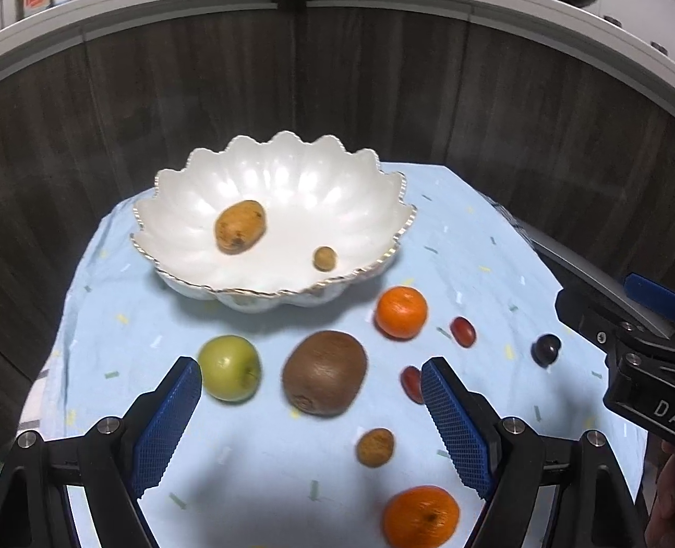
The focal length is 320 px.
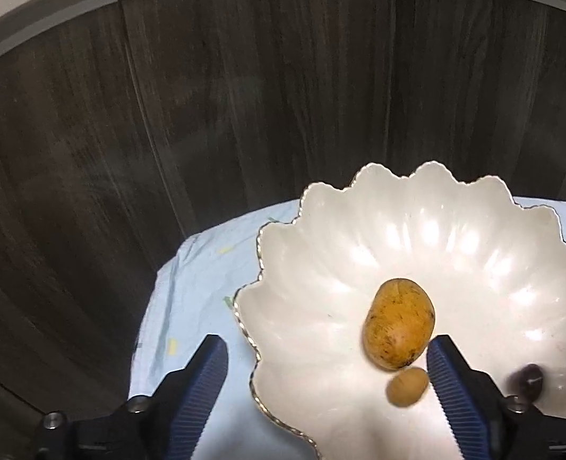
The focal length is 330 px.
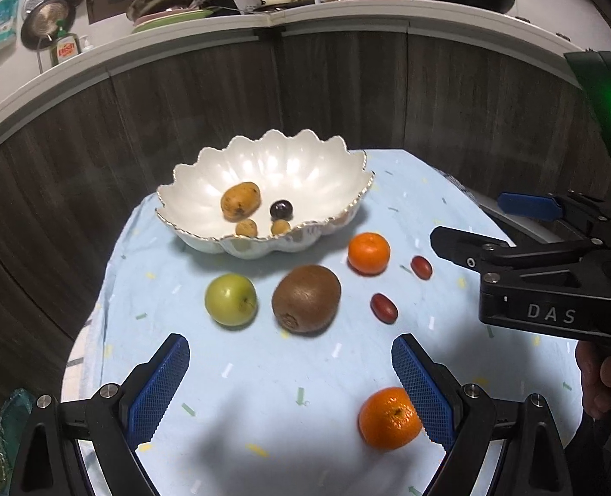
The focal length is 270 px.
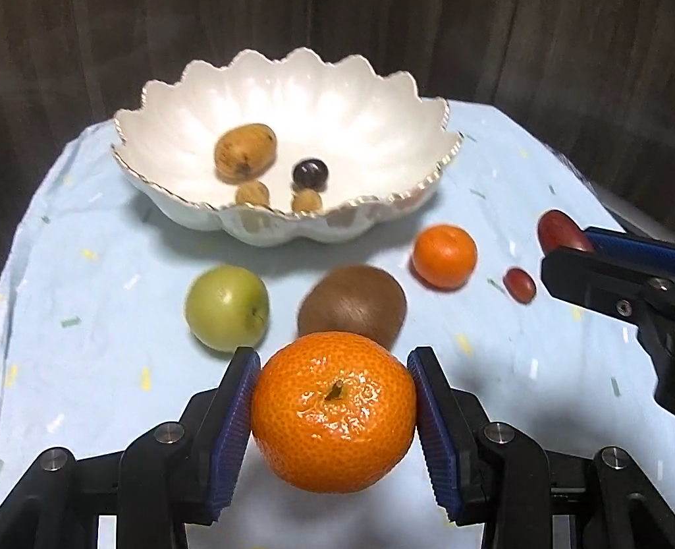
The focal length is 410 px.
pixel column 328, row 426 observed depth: 9 cm
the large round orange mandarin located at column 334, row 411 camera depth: 9 cm
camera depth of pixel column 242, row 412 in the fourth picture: 9 cm
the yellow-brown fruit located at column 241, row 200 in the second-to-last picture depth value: 33 cm
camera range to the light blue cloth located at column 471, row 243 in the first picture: 36 cm
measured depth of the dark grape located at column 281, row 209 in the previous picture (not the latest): 33 cm
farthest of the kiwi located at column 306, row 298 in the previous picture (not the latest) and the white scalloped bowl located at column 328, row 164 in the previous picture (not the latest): the white scalloped bowl
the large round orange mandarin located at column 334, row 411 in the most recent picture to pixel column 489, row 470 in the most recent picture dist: 4 cm
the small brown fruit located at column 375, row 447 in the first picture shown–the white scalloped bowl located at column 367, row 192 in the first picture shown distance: 28 cm
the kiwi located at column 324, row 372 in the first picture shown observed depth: 20 cm
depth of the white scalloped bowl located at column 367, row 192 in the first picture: 37 cm
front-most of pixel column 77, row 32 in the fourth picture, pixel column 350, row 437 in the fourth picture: pixel column 350, row 437 in the fourth picture
